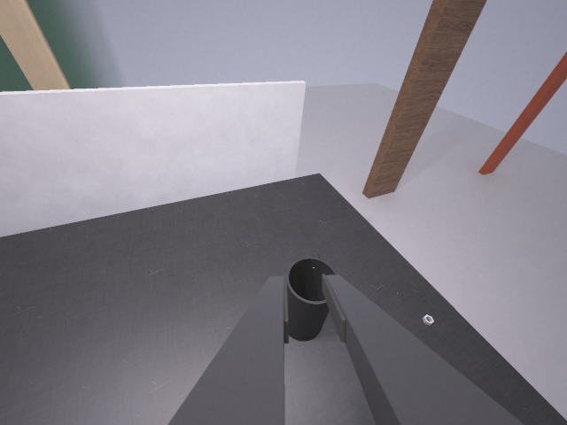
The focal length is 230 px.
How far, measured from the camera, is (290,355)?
321 millimetres

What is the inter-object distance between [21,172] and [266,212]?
56.2 centimetres

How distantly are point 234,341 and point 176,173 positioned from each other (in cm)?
69.3

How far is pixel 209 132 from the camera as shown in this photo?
637mm

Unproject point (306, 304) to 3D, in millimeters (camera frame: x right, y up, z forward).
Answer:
(26, -105, 262)

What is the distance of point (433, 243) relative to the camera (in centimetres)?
167.7

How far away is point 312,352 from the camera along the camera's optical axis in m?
0.325

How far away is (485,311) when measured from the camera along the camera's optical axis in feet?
4.283

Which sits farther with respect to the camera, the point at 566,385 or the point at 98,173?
the point at 566,385

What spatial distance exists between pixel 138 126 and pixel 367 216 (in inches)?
65.69

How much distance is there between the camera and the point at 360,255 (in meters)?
0.461

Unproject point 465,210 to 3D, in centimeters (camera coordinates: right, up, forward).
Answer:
(158.5, 1.9, 199.4)

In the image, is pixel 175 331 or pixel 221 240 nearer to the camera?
pixel 175 331

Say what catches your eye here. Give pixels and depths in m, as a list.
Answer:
- nut (429, 318): 0.370 m
- mug (310, 289): 0.355 m

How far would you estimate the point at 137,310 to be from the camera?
1.159ft

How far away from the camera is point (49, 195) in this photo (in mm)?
572

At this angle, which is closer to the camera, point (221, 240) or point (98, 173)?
point (221, 240)

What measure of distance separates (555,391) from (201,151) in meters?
1.809
